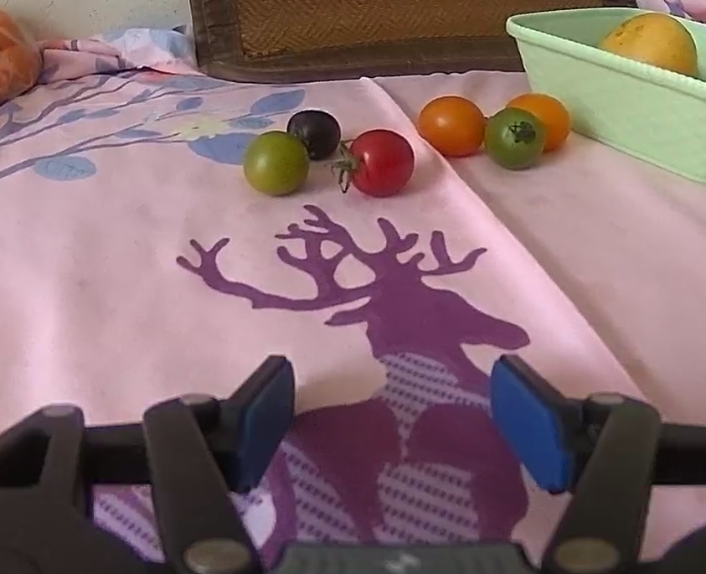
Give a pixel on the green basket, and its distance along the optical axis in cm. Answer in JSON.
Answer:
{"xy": [678, 134], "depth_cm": 26.5}

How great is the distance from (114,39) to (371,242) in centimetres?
33.1

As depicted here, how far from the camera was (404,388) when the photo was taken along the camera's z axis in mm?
176

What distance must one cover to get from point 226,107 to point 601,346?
0.267 metres

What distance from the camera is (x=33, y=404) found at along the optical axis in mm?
168

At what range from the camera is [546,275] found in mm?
205

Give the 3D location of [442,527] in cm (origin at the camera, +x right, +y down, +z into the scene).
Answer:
(2.0, 5.8, 14.1)

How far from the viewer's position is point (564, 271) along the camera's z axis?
0.219 meters

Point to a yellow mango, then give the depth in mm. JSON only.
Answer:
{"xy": [651, 41], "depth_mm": 294}

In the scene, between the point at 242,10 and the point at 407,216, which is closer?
the point at 407,216

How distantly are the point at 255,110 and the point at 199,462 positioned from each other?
0.302m

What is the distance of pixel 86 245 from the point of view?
23.4 centimetres

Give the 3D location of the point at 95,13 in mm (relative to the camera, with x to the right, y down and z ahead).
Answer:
(-217, -218, 448)

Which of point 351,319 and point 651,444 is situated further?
point 351,319

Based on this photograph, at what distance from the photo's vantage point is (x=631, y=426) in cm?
9.1

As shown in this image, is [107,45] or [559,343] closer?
[559,343]

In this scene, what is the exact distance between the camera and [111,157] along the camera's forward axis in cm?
30.0

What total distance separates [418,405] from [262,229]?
0.106m

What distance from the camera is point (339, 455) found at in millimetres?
158
